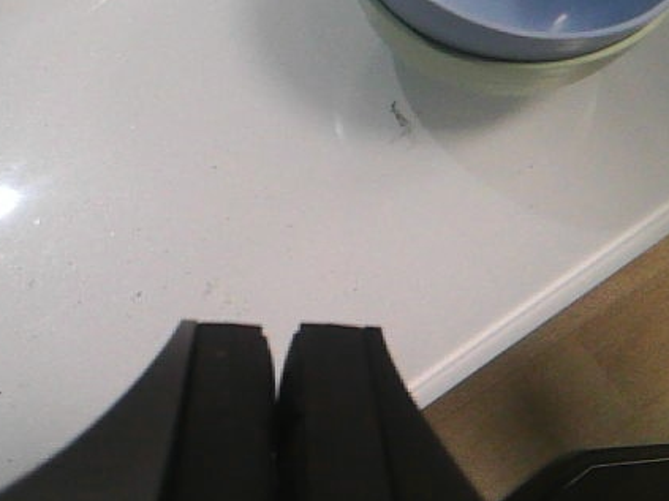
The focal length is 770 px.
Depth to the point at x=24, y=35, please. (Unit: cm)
~34.3 centimeters

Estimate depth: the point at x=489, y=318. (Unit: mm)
~301 millimeters

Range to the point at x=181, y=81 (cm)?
~33.6 centimeters

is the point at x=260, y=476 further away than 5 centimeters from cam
yes

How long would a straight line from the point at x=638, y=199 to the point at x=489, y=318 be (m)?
~0.080 meters

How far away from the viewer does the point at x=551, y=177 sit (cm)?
~32.3 centimeters

